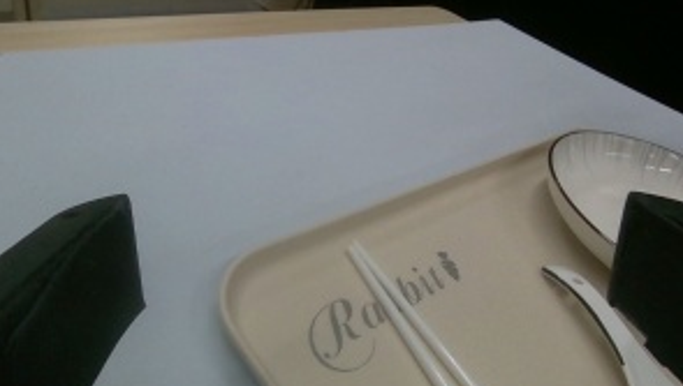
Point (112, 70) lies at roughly 34 cm from the camera.
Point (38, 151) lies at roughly 26 cm from the camera.
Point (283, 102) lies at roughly 36 cm from the camera.
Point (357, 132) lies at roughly 36 cm from the camera.
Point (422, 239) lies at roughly 28 cm from the camera.
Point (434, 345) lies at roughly 22 cm from the camera.
